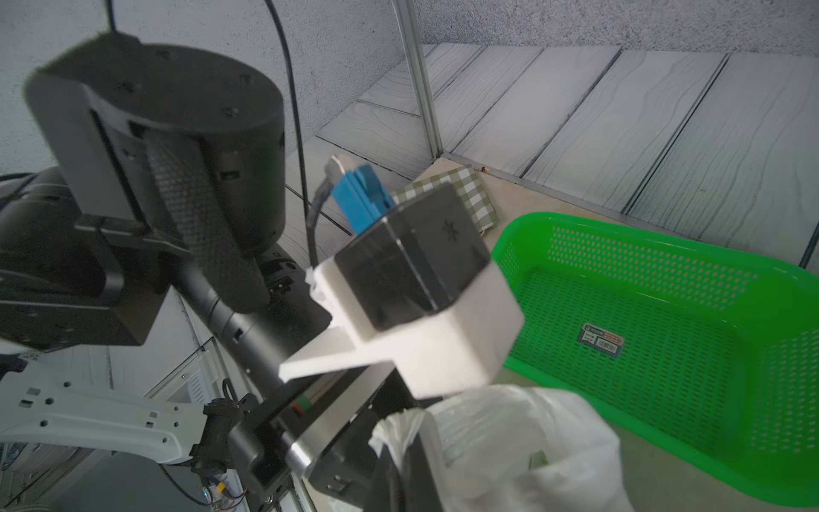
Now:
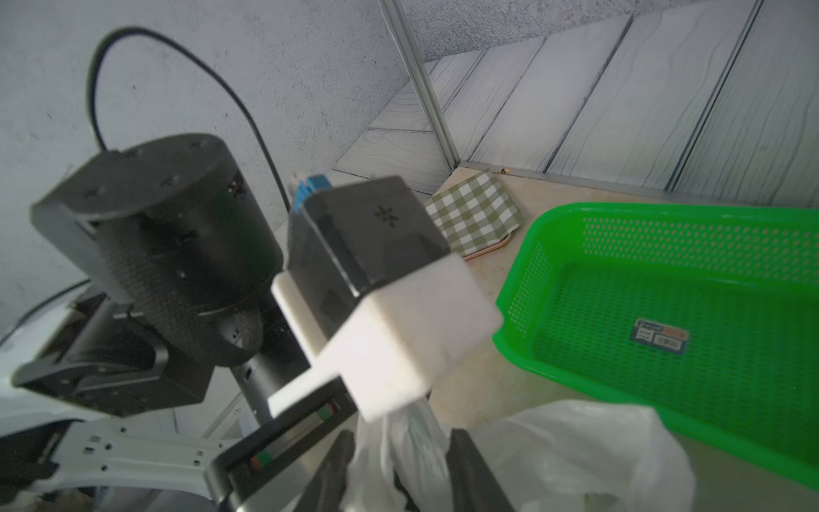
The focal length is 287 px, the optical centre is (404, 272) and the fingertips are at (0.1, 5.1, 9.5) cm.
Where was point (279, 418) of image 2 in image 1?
[292, 382]
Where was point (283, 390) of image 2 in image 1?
[307, 361]
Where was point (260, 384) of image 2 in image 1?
[256, 346]
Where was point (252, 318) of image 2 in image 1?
[252, 268]
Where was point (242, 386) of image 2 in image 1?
[229, 346]
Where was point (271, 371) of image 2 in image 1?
[266, 332]
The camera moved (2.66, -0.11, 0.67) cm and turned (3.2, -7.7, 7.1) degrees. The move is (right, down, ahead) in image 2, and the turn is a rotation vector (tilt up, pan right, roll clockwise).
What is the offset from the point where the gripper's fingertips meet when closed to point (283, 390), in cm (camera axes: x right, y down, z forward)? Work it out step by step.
Same point in image 1: (307, 361)
Lens distortion: small
With the camera's turn undone = (307, 361) rotated by (-3.2, 7.7, -7.1) degrees = (359, 385)
Shift in x = 359 − 283 = 76 px
Pixels from centre = 359 − 404 = -45 px
Depth = (focal length × move right − pixels from centre × move ahead) ÷ shift = (287 × 2.66 − (-45) × 0.67) ÷ 76 = (763.42 − (-30.15)) ÷ 76 = 793.57 ÷ 76 = 10.4 cm
Right of the camera ≈ -4.4 cm
Down from the camera ≈ 4.0 cm
Offset = (right, down, depth) − fingertips = (-4.4, 4.0, 10.4) − (0.1, 5.1, 9.5) = (-4.5, -1.1, 0.9) cm
Is that point where the fingertips would close? maybe
